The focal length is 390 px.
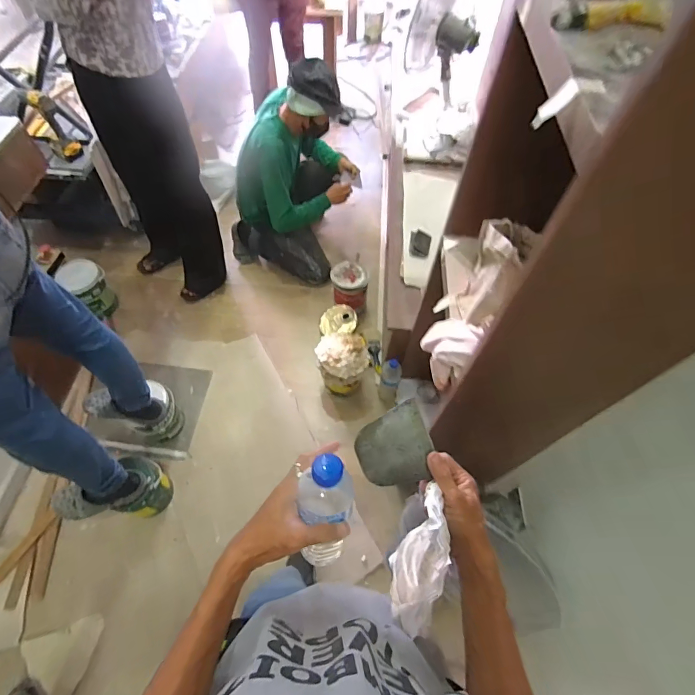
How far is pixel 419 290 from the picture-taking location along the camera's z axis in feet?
4.72

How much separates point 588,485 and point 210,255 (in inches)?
66.48

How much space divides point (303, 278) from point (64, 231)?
125.1 centimetres

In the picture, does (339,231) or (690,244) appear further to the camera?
(339,231)

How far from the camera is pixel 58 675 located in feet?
3.60

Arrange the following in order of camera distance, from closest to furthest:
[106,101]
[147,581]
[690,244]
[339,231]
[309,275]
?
[690,244]
[147,581]
[106,101]
[309,275]
[339,231]

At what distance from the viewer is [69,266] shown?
5.222ft

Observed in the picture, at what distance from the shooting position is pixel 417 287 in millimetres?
1438

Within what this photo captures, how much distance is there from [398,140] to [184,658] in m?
2.06

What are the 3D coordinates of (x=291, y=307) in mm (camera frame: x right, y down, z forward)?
(-265, -189, 1847)

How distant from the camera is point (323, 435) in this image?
5.136 feet

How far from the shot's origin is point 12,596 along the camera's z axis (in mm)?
1184

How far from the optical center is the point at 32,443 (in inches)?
32.87

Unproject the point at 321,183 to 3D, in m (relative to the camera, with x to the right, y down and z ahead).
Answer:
(-0.131, -0.820, 1.975)

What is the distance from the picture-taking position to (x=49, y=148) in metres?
1.71

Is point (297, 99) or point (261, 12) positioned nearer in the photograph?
point (297, 99)

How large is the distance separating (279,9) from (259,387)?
6.581ft

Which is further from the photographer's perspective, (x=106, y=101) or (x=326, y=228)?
(x=326, y=228)

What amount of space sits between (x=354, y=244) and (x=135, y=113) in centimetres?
107.5

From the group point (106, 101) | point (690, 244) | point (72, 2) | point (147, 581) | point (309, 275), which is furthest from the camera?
point (309, 275)

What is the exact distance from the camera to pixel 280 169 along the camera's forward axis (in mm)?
1635

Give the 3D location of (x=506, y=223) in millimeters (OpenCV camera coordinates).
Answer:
(310, -241, 772)

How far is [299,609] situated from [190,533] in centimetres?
107.2
